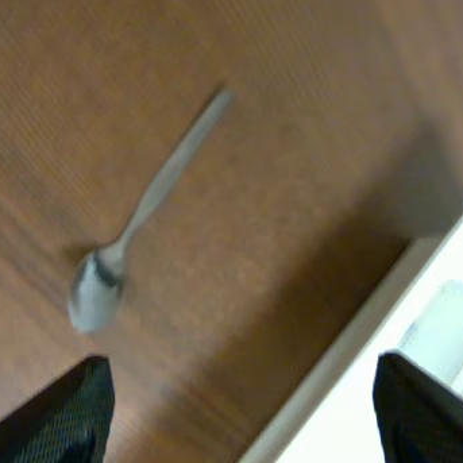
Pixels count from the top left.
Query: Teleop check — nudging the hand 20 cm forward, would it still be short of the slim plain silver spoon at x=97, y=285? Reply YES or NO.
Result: NO
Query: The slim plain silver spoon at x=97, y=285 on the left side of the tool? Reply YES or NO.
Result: YES
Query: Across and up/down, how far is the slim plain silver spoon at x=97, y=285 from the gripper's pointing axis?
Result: 7.2 cm to the left, 5.0 cm down
